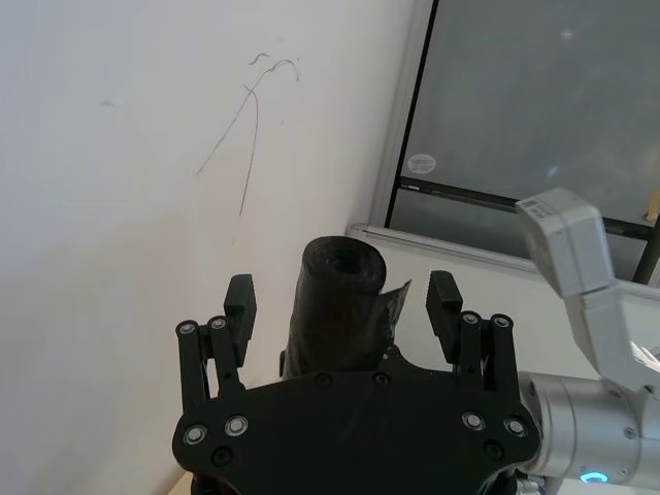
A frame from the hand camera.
Please tell me the depth of point column 443, row 469 as seen from the camera. (Unit: metres)
roughly 0.103 m

How far away from the viewer does point column 375, row 43 sit, in metres?
roughly 0.711 m

How far apart are point column 443, row 469 and point column 95, row 57 in real space, point to point, in metres?
roughly 0.225 m

In this picture, how far from the camera is point column 259, row 210, in metres?
roughly 0.432 m

I'd like to know the distance between point column 191, row 90 and point column 375, row 43. (Unit: metres)
roughly 0.538 m

Tell me the distance from the camera to point column 125, row 327. (Unit: metres)
roughly 0.274 m

how much deeper in the frame is point column 484, row 303 than point column 191, row 90
(Unit: metres)
roughly 0.655 m

Can you tell how far point column 95, row 57 is from the camera, in metres?
roughly 0.194 m

